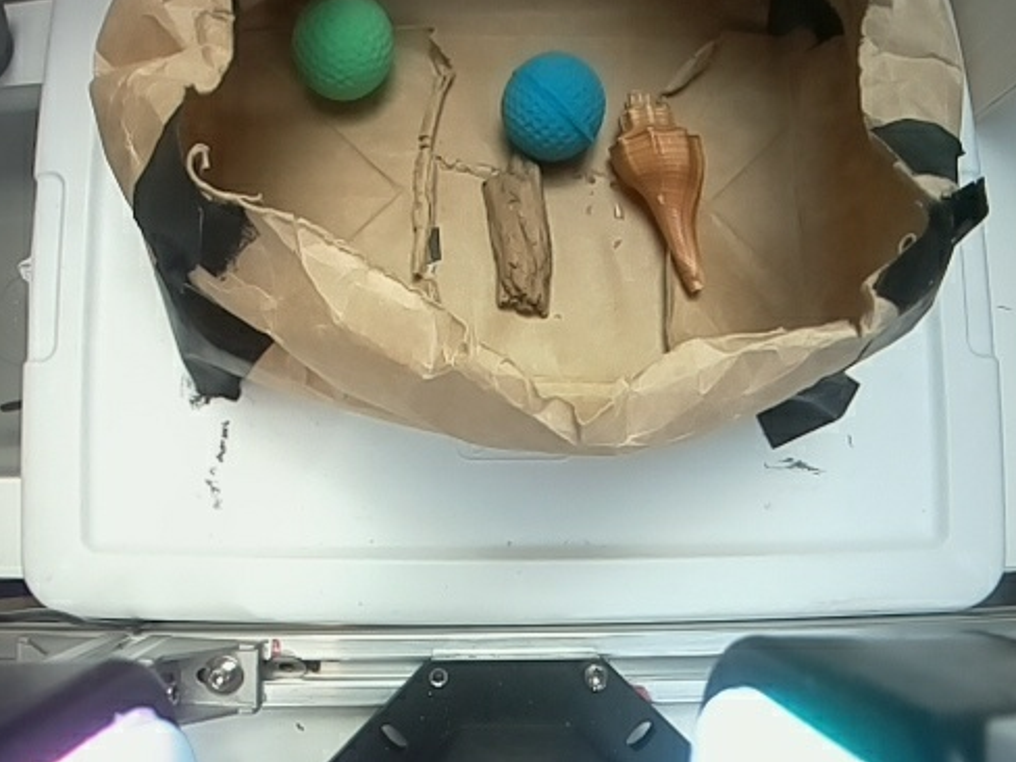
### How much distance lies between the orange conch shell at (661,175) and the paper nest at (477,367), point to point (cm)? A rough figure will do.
Looks like 16 cm.

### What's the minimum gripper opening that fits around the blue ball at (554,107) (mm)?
roughly 40 mm

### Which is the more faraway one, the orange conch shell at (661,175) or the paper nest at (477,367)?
It would be the orange conch shell.

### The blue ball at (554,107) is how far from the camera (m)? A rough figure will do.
The blue ball at (554,107) sits about 0.26 m away.

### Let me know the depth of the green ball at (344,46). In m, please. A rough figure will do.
0.26 m.

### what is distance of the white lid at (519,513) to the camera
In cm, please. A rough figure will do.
28 cm from the camera.

